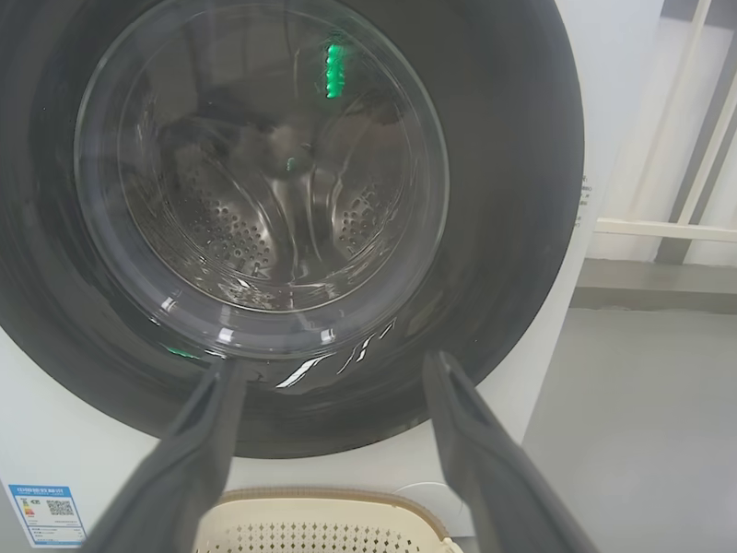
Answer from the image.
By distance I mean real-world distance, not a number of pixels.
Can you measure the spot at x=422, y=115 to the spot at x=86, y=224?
28.9 cm

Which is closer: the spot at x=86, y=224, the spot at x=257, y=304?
the spot at x=86, y=224

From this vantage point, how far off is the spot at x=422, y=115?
36.4 cm

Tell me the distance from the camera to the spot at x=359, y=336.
44.1 cm

